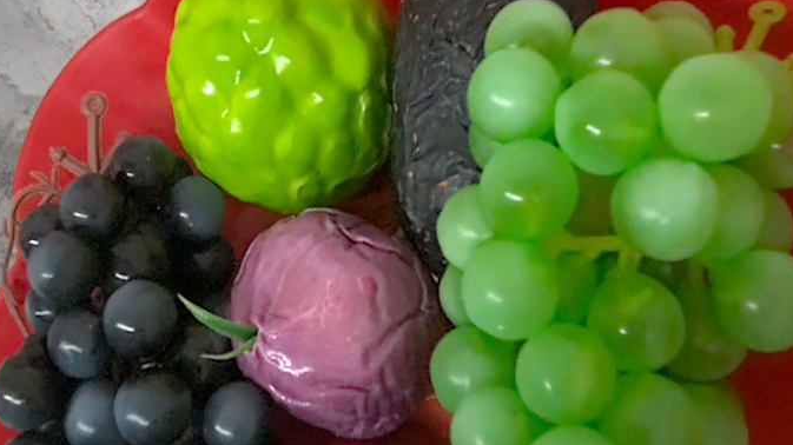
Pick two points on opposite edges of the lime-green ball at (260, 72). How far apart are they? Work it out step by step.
Real size ≈ 5.9 cm
Opposite edges: (166, 72), (389, 72)
Size in the image = 389 - 166 = 223 px
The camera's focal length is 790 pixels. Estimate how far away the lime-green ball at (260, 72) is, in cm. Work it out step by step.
Distance = focal length × real size / size in the image = 790 × 5.9 / 223 = 20.9 cm
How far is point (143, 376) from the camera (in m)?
0.189
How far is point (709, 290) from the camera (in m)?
0.163
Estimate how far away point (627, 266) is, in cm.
15.9
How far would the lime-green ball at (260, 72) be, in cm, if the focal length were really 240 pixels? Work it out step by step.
Distance = focal length × real size / size in the image = 240 × 5.9 / 223 = 6.3 cm
